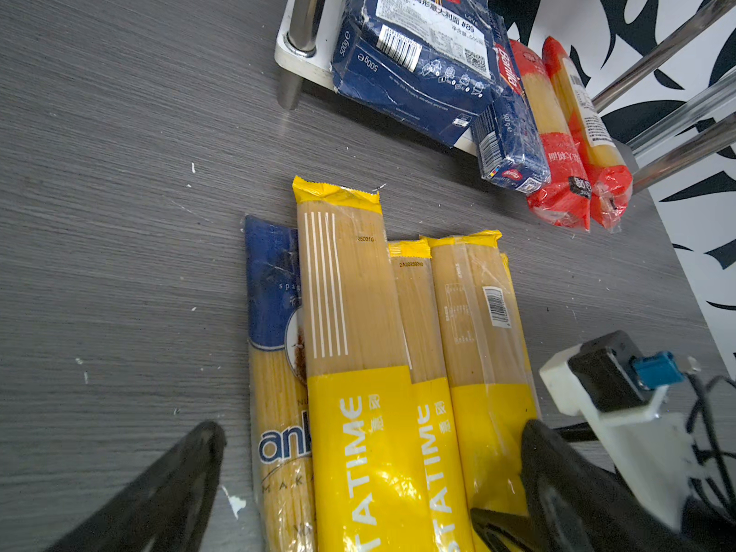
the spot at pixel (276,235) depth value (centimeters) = 25
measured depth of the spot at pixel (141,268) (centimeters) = 23
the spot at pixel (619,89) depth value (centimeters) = 47
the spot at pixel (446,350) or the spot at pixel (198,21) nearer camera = spot at pixel (446,350)
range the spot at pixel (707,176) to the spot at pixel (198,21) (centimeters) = 95
